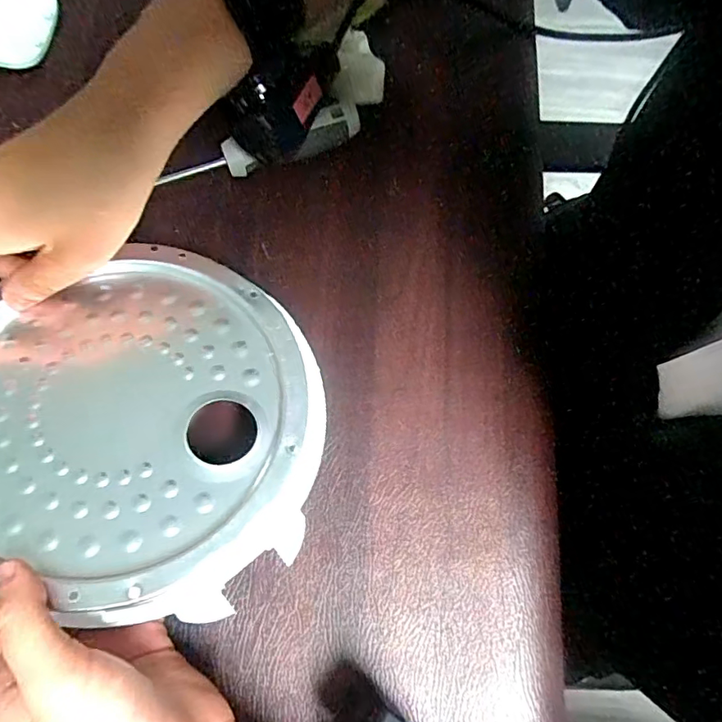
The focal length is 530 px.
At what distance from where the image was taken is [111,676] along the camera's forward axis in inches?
7.24

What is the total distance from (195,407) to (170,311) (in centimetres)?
6.0

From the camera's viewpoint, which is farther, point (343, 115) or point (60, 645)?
point (343, 115)

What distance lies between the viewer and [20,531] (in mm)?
222

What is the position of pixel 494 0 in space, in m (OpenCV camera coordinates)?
(0.090, -0.244, 0.377)

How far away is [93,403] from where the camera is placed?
25.3cm

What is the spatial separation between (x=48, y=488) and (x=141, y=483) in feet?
0.13

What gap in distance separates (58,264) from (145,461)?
0.10 m

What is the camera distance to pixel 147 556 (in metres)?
0.22

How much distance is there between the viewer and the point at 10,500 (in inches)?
8.97

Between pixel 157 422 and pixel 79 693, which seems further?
pixel 157 422

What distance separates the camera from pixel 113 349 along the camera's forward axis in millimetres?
268

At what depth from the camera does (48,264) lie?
0.809 ft

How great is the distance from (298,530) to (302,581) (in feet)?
0.13

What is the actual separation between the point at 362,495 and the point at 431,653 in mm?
87

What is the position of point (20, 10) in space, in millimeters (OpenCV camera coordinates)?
(-248, -254, 388)

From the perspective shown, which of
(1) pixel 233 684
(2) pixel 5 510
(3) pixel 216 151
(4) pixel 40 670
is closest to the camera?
(4) pixel 40 670

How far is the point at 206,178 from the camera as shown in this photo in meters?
0.34

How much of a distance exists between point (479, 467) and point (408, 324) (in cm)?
9.3

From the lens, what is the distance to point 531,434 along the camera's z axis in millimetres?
307

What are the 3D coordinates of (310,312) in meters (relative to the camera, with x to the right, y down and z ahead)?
(-0.031, -0.028, 0.320)

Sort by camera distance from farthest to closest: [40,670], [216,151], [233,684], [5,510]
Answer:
[216,151] > [233,684] > [5,510] > [40,670]

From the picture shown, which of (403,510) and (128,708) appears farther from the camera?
(403,510)
